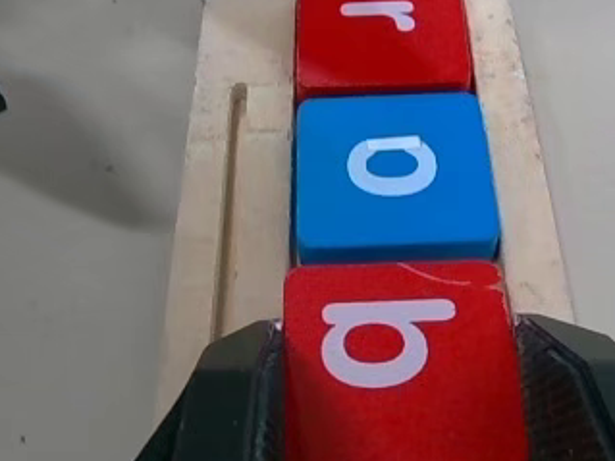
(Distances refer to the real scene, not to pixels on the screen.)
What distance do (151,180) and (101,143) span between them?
14 millimetres

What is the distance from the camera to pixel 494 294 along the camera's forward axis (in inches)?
3.91

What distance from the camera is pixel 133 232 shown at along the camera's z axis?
0.13 meters

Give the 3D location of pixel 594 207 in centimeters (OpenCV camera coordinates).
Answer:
(4.9, -0.4, 12.7)

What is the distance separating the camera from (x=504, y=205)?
124 millimetres

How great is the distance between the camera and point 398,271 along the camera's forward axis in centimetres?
10.1

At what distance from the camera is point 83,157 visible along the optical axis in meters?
0.14

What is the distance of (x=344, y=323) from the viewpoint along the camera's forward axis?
9.8 centimetres

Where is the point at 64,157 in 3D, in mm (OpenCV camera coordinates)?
(-45, -13, 142)

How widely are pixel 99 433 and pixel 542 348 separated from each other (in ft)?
0.21

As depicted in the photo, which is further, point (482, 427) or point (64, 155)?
point (64, 155)

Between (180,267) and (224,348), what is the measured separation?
34 millimetres

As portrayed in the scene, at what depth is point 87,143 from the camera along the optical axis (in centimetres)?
14.3

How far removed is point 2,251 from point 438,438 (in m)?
0.08

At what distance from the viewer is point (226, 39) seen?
0.15m

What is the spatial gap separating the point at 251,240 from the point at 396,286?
31 mm

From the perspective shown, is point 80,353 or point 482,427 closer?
point 482,427

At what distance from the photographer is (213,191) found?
5.10 inches

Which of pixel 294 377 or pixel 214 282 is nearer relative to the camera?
pixel 294 377

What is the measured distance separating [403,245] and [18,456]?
0.208 feet

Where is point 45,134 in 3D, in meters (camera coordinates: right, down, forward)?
(-0.049, -0.018, 0.146)
